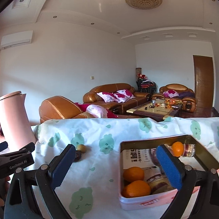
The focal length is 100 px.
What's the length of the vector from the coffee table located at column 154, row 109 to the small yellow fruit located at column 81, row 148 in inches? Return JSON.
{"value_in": 64.5}

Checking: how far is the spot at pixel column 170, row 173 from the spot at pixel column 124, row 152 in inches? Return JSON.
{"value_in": 7.4}

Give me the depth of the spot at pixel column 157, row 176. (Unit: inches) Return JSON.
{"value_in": 5.2}

